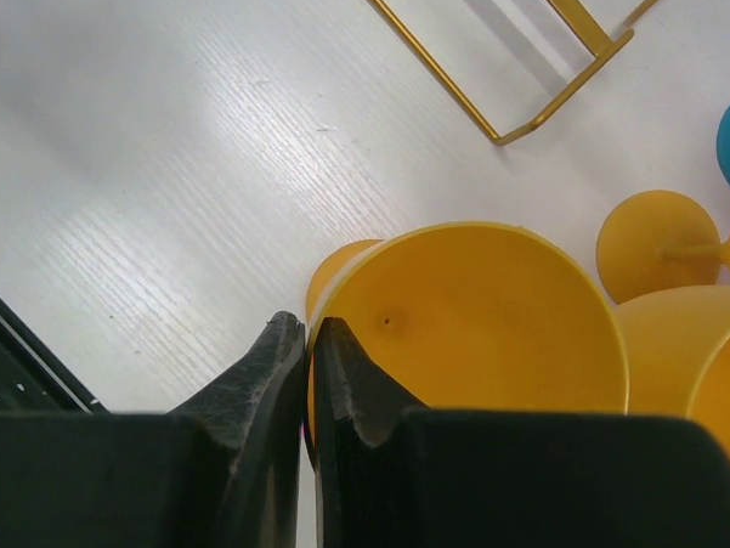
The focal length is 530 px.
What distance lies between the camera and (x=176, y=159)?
0.282m

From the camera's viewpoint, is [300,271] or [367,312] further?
[300,271]

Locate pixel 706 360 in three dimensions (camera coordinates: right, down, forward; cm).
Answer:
(8.7, 2.2, 14.3)

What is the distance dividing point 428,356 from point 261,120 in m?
0.179

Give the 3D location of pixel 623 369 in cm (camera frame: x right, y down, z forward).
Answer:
(6.5, 2.4, 13.8)

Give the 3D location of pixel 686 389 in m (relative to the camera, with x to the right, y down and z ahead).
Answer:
(0.083, 0.030, 0.143)

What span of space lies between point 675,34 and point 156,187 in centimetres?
31.3

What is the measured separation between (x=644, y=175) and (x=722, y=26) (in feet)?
0.328

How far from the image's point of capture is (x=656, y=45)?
0.317m

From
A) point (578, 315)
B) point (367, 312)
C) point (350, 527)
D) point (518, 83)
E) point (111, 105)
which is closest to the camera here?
point (350, 527)

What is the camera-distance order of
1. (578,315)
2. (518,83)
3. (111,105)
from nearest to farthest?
1. (578,315)
2. (111,105)
3. (518,83)

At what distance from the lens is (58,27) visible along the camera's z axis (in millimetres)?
272

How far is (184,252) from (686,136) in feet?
0.980

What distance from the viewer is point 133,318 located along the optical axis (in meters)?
0.281

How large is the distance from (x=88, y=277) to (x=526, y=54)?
279 mm

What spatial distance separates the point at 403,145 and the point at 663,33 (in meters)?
0.168

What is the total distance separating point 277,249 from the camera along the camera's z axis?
291 millimetres

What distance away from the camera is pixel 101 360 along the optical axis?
279 millimetres

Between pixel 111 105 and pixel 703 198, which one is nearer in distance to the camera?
pixel 111 105

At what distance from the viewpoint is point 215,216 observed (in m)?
0.286

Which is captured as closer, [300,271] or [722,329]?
[722,329]

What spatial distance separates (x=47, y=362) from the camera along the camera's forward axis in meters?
0.275

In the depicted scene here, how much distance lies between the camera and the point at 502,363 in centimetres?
16.3
